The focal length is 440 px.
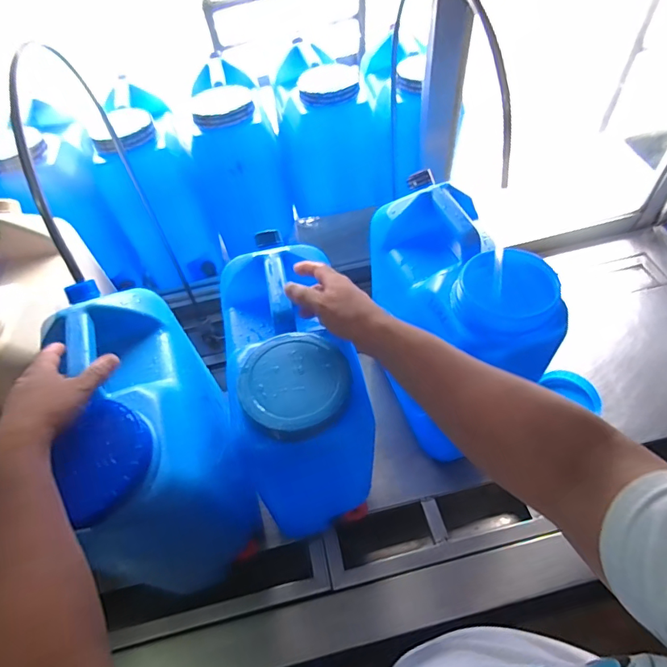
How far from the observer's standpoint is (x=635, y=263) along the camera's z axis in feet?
3.542

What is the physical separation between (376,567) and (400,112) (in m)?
0.854

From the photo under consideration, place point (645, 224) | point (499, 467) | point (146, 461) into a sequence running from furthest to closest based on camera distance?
point (645, 224) → point (146, 461) → point (499, 467)

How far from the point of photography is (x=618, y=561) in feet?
0.911

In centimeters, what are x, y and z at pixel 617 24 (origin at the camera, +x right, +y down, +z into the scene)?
(77.4, -84.4, 120.7)

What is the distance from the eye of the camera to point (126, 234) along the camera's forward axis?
97.2cm

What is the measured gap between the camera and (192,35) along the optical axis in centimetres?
97.5

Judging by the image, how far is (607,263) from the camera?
1.102m

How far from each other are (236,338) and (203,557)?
340 millimetres

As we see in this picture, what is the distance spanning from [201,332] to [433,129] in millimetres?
626

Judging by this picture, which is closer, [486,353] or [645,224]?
[486,353]

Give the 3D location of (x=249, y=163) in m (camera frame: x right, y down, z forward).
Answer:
(-0.172, -0.349, 0.910)

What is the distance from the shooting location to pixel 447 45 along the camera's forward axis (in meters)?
0.668

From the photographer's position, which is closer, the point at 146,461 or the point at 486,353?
the point at 146,461

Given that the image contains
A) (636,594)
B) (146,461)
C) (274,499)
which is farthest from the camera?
(274,499)

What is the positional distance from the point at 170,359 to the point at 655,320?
1.010 m

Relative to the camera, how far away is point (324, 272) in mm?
506

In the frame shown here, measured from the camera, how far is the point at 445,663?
377 millimetres

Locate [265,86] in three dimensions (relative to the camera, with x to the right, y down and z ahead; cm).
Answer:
(-15.5, -56.5, 101.3)

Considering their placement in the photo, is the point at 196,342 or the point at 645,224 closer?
the point at 196,342

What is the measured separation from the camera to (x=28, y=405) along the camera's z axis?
387 mm

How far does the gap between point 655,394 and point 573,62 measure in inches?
43.44

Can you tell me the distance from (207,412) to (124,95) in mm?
737
